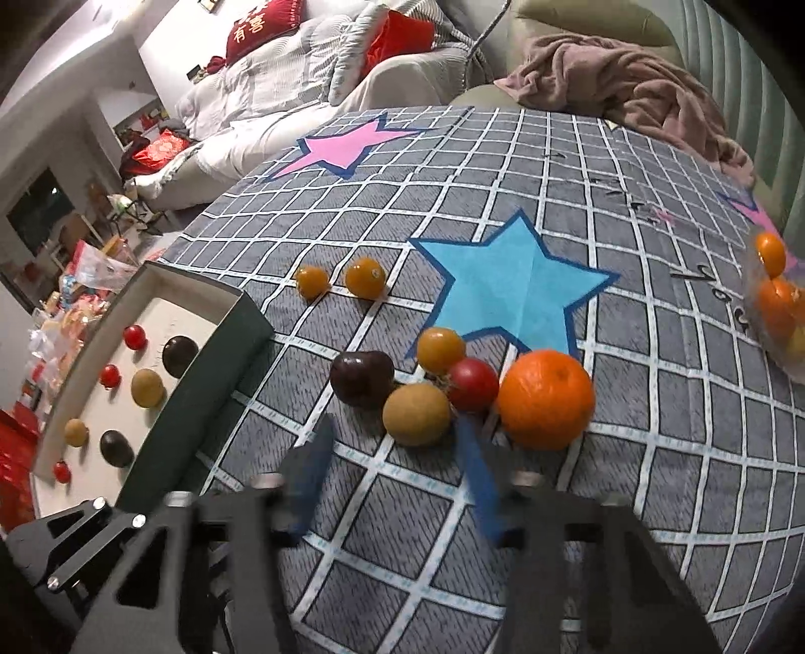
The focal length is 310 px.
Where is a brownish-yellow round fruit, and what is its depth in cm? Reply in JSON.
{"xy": [417, 409], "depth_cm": 11.4}
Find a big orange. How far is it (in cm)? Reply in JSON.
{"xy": [546, 396], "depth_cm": 9.7}
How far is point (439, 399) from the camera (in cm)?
11.5
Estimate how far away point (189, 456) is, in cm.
13.9
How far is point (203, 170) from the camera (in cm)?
119.9
